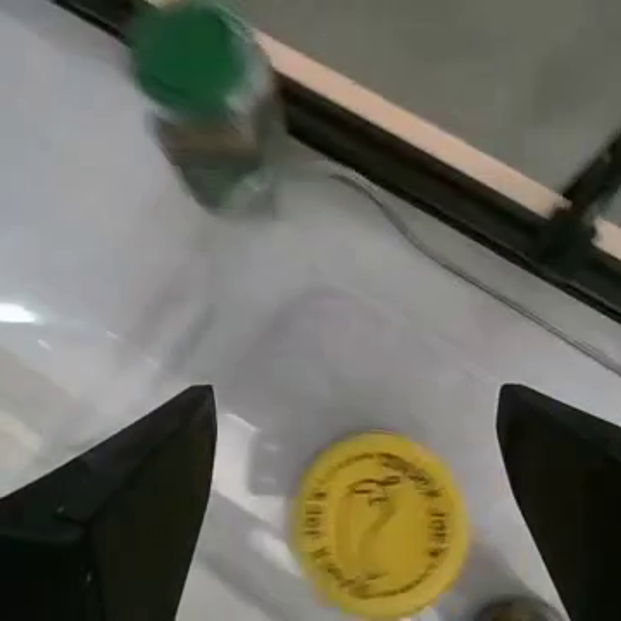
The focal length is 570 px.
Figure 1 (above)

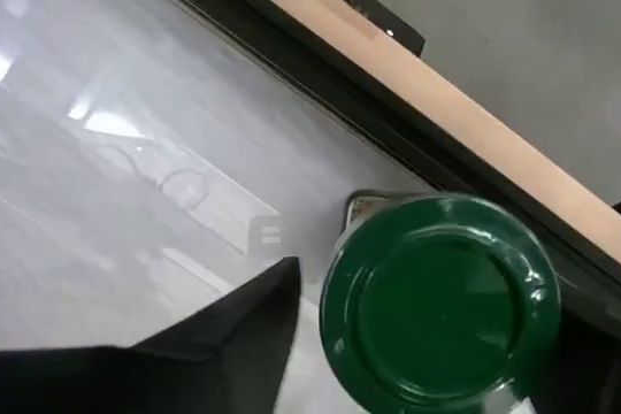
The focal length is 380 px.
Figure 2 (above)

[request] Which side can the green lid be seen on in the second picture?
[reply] Right.
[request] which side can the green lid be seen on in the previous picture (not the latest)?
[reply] Left.
